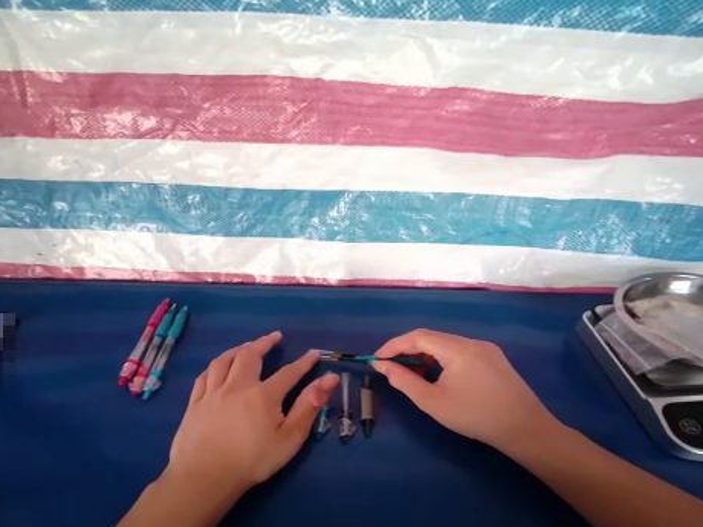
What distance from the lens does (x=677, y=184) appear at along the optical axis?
474 mm

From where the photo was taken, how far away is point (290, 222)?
20.73 inches

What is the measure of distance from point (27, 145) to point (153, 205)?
131mm

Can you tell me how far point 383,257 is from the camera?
1.793 feet

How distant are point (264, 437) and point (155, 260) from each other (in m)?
0.330

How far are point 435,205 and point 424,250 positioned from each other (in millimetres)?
67

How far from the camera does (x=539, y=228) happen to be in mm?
518

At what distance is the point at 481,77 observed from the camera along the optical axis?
398 millimetres

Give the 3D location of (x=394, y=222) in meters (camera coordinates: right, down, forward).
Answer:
(0.045, -0.056, 0.523)

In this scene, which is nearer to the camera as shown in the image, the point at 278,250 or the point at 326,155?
the point at 326,155

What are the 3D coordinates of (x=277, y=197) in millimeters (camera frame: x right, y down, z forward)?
(-77, -88, 509)

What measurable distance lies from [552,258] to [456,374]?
25.3 centimetres

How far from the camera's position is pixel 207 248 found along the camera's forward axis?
551 mm

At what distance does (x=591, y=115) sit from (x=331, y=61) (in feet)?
0.707

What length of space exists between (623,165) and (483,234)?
0.145 metres

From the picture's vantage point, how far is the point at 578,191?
48.5cm

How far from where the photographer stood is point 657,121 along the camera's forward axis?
42.9 cm

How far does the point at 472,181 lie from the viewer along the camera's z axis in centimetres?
48.8

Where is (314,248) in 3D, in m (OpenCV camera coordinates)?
(-0.041, -0.021, 0.540)

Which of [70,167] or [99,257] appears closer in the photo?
[70,167]
